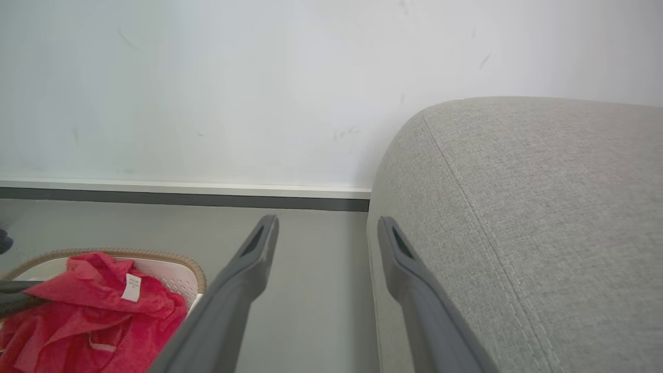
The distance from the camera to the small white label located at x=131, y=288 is 33.1 centimeters.
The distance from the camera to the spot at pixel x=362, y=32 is 37.9 centimeters.
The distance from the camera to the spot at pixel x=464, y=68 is 40.7 centimeters.
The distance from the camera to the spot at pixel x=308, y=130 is 49.1 centimeters.
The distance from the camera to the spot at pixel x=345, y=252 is 54.6 centimeters.
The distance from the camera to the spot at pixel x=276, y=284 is 48.1 centimeters.
